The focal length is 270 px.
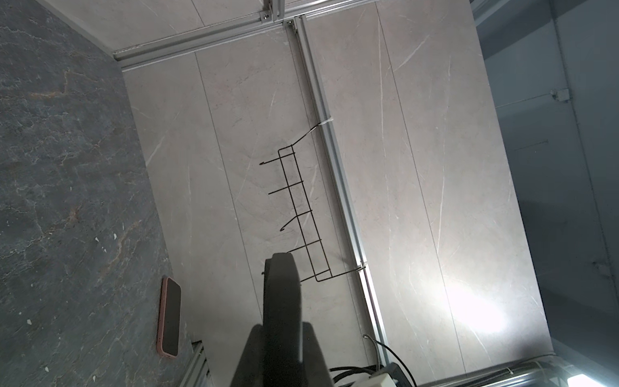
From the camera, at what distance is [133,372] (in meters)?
0.432

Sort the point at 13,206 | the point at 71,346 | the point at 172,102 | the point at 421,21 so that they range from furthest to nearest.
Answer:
1. the point at 421,21
2. the point at 172,102
3. the point at 71,346
4. the point at 13,206

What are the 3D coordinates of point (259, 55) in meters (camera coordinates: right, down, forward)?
(-0.139, -0.350, 0.715)

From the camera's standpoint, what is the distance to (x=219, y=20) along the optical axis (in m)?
0.659

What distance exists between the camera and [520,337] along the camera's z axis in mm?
809

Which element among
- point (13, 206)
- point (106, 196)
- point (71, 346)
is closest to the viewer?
point (13, 206)

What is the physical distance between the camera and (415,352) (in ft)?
2.565

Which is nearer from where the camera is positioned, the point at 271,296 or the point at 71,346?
the point at 271,296

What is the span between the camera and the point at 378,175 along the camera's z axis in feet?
2.488

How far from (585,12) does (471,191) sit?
103.61 inches

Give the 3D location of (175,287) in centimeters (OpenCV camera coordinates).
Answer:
(-32.4, 20.8, 62.2)

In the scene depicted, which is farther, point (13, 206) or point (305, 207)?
point (305, 207)

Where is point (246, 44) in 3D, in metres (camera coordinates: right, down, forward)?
(-0.172, -0.377, 0.710)

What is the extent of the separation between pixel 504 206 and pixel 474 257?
0.153 metres

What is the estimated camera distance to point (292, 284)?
0.246 feet

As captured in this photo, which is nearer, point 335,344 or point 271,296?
point 271,296

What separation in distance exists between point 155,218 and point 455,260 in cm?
79.0

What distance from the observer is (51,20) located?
16.31 inches

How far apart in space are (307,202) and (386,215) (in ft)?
0.712

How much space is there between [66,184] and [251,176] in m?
0.410

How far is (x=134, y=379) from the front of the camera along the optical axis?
0.432 metres

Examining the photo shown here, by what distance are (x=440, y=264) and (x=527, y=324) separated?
0.917 feet

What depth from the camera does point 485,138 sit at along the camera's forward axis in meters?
0.783
